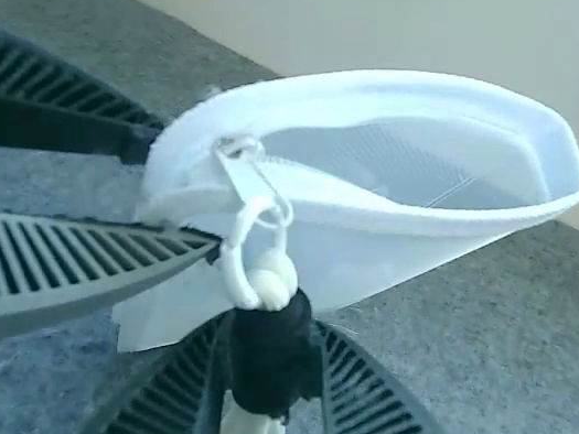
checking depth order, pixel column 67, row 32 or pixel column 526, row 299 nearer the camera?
Pixel column 526, row 299
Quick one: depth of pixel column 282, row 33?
0.514 m
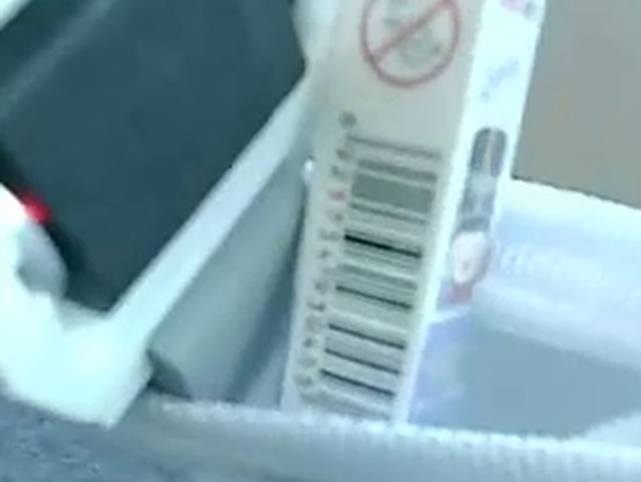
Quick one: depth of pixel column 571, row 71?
0.571 m
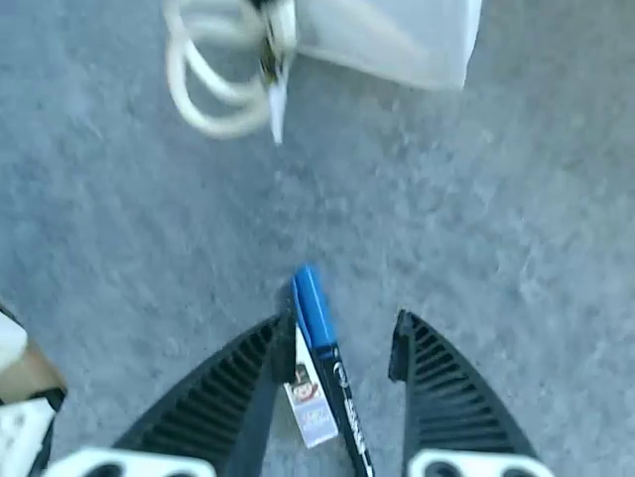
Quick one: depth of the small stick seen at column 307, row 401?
0.204 m
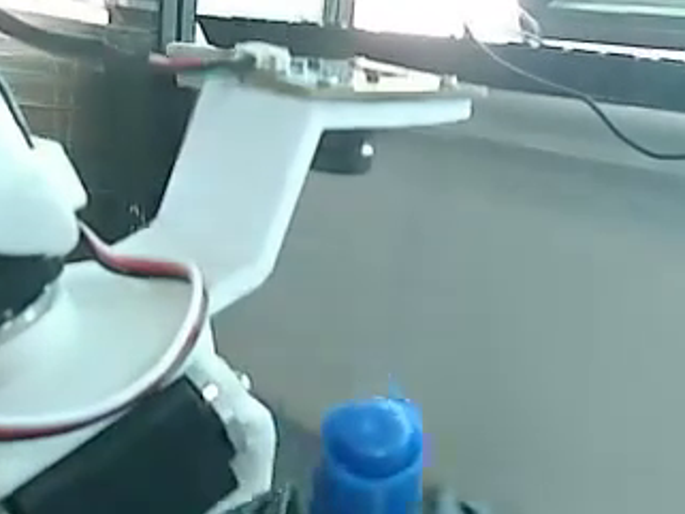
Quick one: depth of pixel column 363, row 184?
0.638 m
